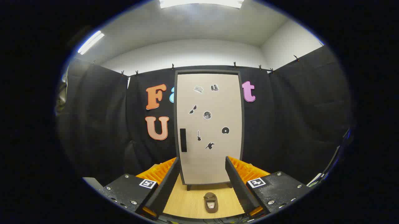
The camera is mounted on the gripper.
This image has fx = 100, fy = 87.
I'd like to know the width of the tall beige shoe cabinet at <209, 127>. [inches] approximately 13.3in
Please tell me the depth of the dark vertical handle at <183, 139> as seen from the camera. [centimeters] approximately 50.0cm
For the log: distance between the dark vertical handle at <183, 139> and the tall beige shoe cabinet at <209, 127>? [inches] approximately 6.0in
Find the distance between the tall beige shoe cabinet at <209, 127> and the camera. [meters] approximately 0.510m
